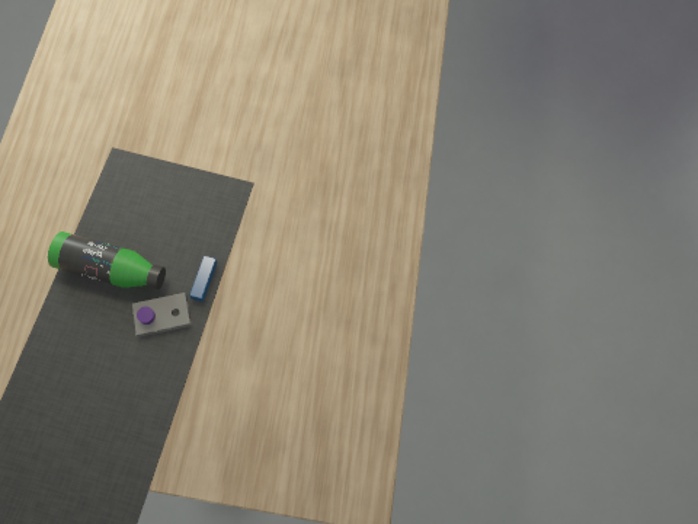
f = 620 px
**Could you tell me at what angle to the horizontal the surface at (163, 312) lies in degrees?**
2°

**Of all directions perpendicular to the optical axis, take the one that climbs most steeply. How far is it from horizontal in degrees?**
21°

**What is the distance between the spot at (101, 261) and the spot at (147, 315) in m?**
0.089 m

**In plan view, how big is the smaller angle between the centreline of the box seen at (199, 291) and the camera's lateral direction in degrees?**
76°

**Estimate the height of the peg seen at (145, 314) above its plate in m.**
0.011 m

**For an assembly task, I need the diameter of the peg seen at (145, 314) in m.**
0.021 m

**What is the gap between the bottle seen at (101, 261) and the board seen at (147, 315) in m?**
0.011 m

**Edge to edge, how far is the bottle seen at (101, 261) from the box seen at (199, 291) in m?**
0.040 m

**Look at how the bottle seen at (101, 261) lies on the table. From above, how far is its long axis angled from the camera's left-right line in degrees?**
15°

